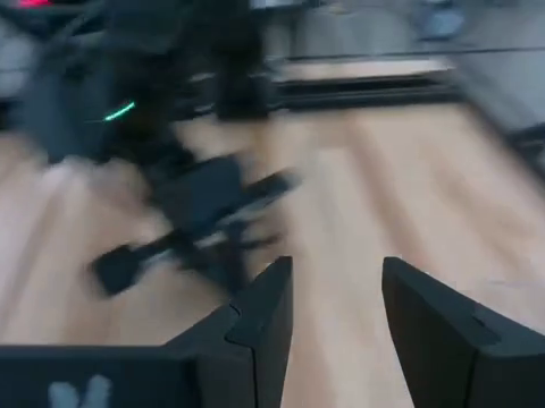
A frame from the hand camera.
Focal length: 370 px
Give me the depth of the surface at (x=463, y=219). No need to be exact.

40 centimeters

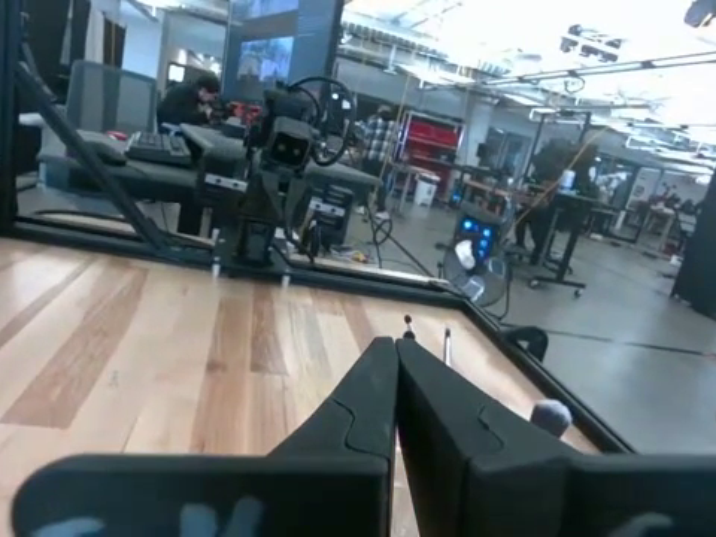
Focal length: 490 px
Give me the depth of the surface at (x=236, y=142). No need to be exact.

133 centimeters

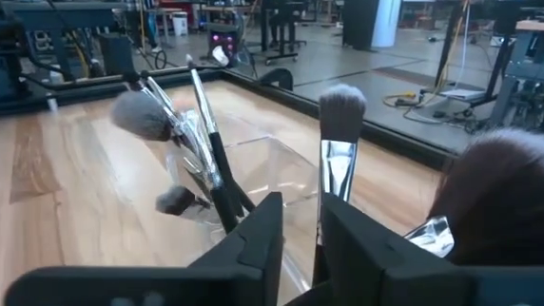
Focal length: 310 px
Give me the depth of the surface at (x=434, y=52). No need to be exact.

454 centimeters

